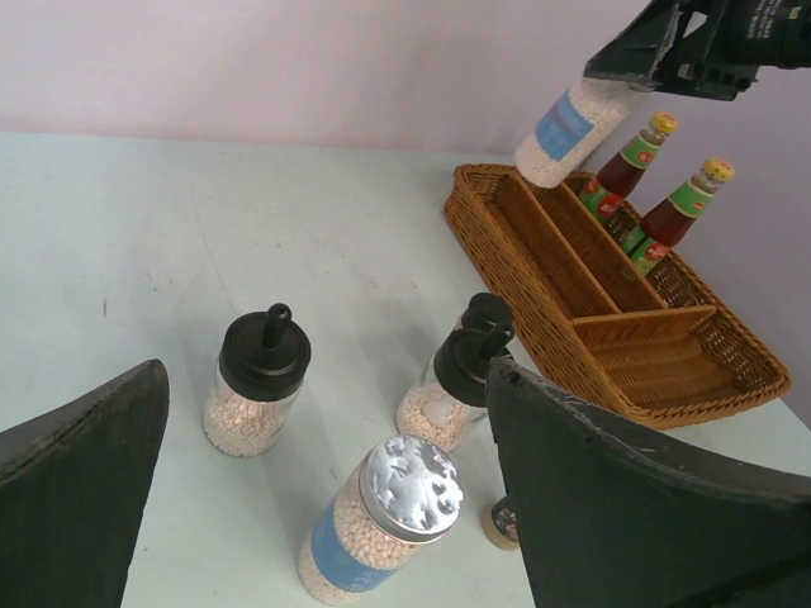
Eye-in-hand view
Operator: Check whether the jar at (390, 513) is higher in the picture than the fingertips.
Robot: no
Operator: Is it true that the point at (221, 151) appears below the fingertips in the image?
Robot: no
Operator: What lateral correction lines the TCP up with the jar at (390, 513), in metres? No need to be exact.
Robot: 0.03 to the right
